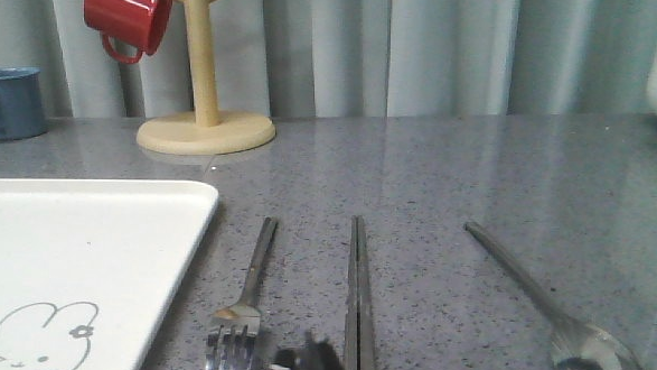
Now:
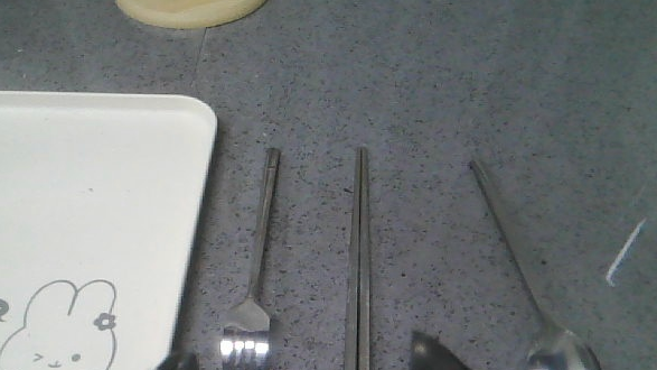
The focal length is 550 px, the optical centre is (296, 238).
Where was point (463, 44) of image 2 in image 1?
[448, 161]
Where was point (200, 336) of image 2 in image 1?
[184, 345]
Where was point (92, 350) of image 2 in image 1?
[62, 353]
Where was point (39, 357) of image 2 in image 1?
[2, 359]
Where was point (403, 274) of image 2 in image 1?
[405, 298]
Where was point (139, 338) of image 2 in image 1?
[116, 344]
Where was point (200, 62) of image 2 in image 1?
[208, 171]
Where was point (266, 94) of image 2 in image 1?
[267, 188]
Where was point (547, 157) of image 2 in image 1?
[540, 222]
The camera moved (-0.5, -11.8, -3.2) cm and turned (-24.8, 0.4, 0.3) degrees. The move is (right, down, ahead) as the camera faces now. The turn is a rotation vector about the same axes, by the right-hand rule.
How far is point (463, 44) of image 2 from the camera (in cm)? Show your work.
Same point in image 1: (448, 161)
Lens distortion: small
With the camera's turn undone = (448, 161) rotated by (24.8, -0.4, -0.3) degrees = (469, -117)
Disparity in y = -117 - 44 = -161 px
Pixels from centre = -117 - 238 = -355 px
Depth = (focal length · move down - pixels from centre · move ahead) / disparity = (550 · (-11.8) - (-355) · (-3.2)) / (-161) = (-6490 - 1136) / (-161) = -7626 / (-161) = 47.4 cm
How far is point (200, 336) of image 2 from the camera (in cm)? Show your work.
Same point in image 1: (184, 345)
Lens distortion: small
With the camera's turn undone = (184, 345) rotated by (24.8, -0.4, -0.3) degrees = (179, 104)
Disparity in y = 104 - 336 = -232 px
Pixels from centre = 104 - 238 = -134 px
Depth = (focal length · move down - pixels from centre · move ahead) / disparity = (550 · (-11.8) - (-134) · (-3.2)) / (-232) = (-6490 - 428.8) / (-232) = -6918.8 / (-232) = 29.8 cm
